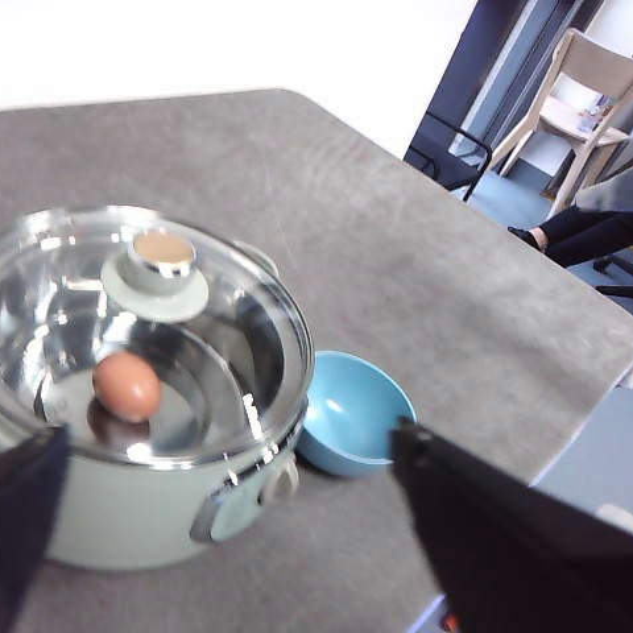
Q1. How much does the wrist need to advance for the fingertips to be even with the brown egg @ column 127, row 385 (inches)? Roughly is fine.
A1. The brown egg @ column 127, row 385: 10 in.

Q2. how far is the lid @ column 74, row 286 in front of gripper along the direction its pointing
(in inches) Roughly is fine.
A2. Around 13 in forward.

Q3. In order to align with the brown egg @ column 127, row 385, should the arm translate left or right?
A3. The brown egg @ column 127, row 385? left.

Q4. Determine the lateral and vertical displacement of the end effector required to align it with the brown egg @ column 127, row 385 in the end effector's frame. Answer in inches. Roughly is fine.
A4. You'd move 3 in left and 5 in down.

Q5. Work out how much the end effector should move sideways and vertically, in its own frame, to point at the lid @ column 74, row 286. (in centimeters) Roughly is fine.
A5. Move the gripper 12 cm left and 7 cm down.

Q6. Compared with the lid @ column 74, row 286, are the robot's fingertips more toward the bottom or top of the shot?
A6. The robot's fingertips are nearer the bottom of the shot than the lid @ column 74, row 286.

